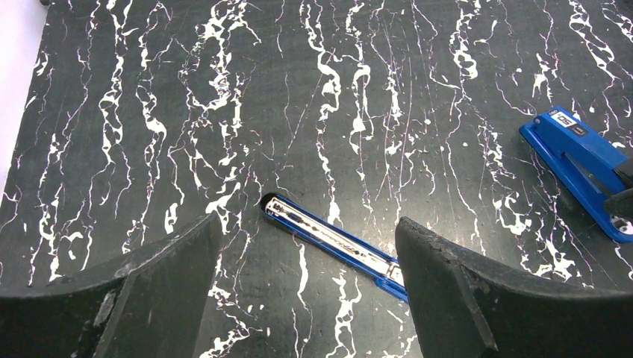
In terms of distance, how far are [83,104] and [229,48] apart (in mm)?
200

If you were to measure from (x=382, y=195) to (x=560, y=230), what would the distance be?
0.18m

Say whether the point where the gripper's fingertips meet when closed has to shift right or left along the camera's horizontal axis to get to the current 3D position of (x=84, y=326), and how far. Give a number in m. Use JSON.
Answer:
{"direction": "left", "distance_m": 0.041}

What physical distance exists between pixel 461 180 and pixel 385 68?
0.17 m

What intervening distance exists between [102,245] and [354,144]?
300 mm

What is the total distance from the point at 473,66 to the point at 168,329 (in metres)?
0.43

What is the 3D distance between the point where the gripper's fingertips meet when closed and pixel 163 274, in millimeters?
70

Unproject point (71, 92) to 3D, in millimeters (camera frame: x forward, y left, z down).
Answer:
(415, 311, -117)

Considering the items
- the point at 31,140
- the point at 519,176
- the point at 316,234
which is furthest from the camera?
the point at 31,140

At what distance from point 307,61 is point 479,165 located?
0.785 ft

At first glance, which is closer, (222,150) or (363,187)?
(363,187)

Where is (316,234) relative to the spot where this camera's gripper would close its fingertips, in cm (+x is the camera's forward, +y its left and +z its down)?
(16.7, -0.8, 3.4)

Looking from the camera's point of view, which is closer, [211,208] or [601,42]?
[211,208]

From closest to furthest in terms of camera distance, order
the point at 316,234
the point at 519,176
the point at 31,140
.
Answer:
the point at 316,234 < the point at 519,176 < the point at 31,140

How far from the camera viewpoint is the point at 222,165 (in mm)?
371

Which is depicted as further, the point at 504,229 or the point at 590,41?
the point at 590,41

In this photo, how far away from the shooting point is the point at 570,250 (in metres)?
0.32

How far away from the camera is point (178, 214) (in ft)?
1.17

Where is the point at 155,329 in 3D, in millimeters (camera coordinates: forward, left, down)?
(89, 43, 41)

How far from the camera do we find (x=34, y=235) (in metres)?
0.36

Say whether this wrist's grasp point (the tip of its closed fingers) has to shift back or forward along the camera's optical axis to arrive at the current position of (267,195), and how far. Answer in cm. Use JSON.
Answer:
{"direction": "forward", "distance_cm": 18.1}

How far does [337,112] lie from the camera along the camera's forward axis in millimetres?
384

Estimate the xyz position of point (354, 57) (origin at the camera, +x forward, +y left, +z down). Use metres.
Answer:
(0.408, -0.055, -0.158)

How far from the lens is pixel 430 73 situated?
0.39 meters

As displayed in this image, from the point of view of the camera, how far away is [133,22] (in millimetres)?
446

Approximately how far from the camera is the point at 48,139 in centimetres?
39.4

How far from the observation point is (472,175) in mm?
351
